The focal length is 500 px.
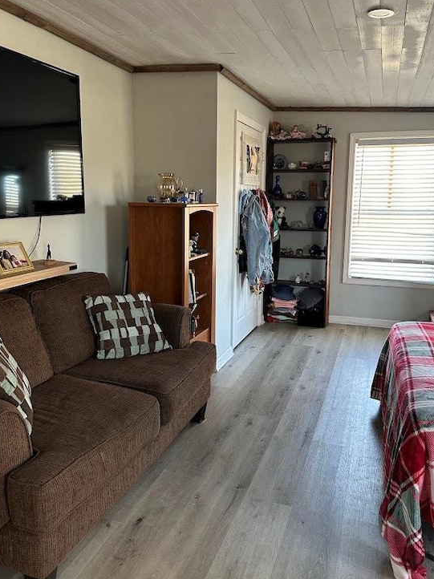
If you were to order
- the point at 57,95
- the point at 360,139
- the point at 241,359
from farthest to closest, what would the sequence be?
the point at 360,139, the point at 241,359, the point at 57,95

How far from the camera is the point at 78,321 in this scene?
2.89 m

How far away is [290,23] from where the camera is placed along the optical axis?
8.77 ft

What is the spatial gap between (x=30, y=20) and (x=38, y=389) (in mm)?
2009

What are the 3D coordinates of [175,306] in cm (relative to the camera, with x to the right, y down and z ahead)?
(-27, 11, 322)

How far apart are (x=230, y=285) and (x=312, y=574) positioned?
2.77 metres

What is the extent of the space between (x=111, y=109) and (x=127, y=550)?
9.43 feet

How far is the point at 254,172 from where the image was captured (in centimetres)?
490

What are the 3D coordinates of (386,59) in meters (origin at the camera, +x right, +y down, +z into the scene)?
(1.17, -1.59, 3.38)

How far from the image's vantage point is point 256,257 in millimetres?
4662

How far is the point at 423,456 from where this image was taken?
1982 mm

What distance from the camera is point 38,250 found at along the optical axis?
9.93 ft

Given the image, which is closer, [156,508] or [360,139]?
[156,508]

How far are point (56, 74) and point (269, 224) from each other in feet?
8.56

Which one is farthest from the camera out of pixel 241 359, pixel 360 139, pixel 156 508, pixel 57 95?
pixel 360 139

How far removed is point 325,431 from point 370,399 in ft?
2.15

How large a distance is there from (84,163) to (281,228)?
2747 millimetres

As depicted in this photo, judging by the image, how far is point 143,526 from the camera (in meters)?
2.28

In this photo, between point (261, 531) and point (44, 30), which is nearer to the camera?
point (261, 531)

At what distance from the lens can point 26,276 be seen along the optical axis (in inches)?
101

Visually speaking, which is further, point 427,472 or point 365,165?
point 365,165

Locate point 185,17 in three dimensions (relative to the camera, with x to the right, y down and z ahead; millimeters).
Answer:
(-167, -1458, 2623)

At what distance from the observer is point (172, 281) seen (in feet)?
11.6
